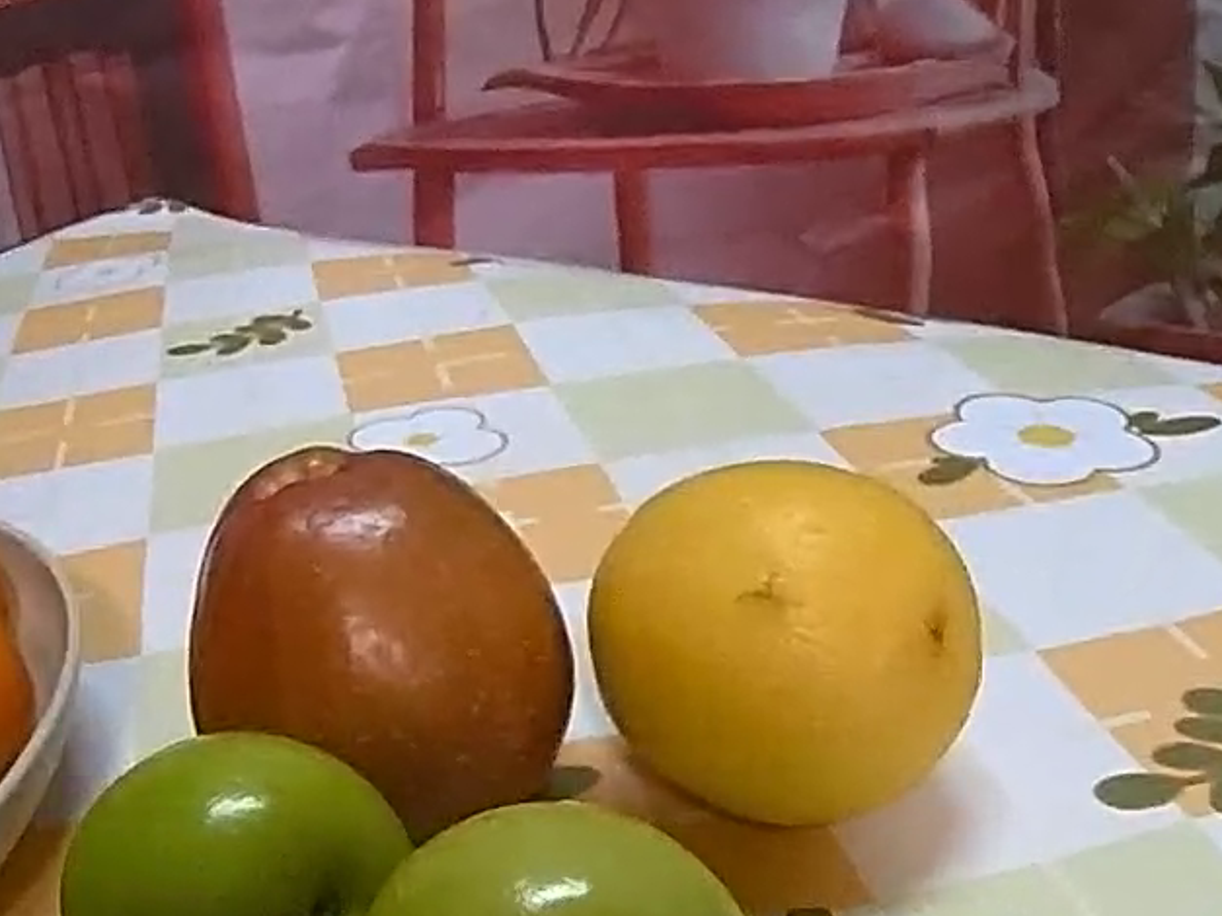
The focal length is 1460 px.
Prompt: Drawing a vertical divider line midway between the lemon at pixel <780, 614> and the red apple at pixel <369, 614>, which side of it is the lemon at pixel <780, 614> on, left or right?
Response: right

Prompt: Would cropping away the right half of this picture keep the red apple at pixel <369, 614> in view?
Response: yes

